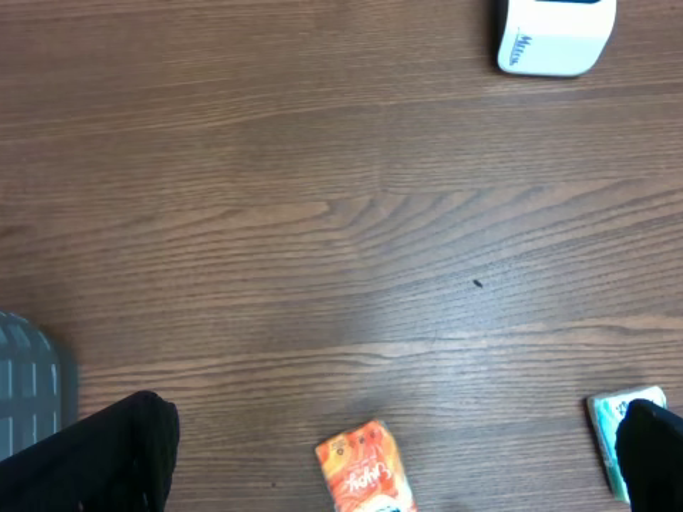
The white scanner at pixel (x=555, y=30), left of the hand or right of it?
right

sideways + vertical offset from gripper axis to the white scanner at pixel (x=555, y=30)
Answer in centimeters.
13.5 to the right, then 7.4 up

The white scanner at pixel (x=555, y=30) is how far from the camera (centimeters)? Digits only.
38.1

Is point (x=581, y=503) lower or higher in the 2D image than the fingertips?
lower

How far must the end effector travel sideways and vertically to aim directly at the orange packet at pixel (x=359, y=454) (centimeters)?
2.3 to the left, then 19.4 down

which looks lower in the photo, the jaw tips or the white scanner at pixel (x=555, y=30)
the jaw tips

